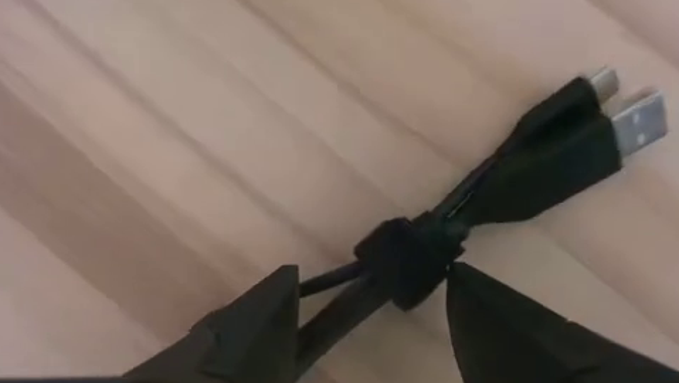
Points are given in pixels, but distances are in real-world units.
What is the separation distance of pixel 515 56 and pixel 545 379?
8.5 cm

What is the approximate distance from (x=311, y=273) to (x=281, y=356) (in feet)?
0.153

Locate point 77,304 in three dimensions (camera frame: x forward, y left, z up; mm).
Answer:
(132, 77, -33)

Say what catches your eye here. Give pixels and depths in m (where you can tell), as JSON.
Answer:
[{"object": "strap", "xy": [401, 261], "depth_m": 0.108}, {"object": "black USB cable", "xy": [506, 179]}]

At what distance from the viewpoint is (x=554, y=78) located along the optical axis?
120 millimetres

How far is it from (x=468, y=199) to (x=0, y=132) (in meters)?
0.136

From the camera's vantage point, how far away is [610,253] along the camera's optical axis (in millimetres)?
118

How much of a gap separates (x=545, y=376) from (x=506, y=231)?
0.058m

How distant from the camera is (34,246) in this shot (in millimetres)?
134

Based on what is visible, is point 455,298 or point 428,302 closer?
point 455,298

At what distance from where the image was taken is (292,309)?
8.8 cm

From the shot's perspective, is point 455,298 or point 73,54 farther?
point 73,54

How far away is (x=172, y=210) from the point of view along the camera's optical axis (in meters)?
0.130

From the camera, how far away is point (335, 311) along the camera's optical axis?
115 millimetres

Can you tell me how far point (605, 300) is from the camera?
11.8 centimetres

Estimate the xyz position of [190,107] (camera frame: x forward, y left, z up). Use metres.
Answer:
(0.130, 0.042, 0.024)

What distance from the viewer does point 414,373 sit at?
12.2 cm
